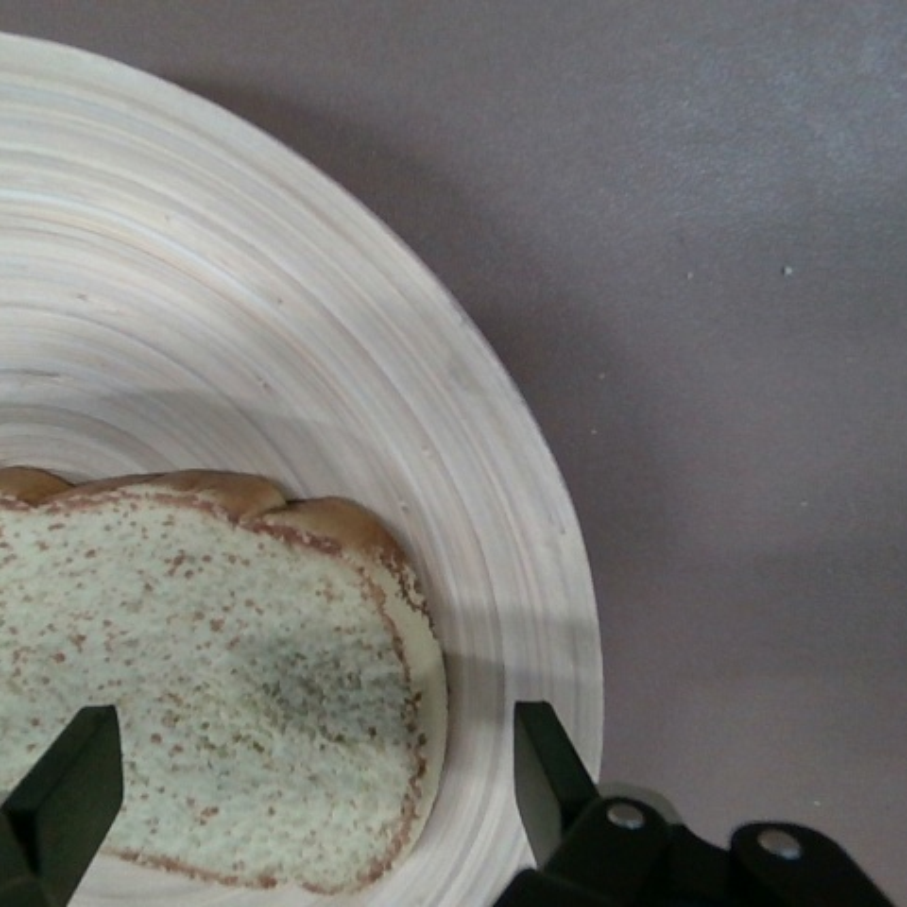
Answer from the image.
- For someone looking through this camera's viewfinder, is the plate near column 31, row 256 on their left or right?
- left
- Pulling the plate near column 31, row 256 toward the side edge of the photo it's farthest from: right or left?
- right
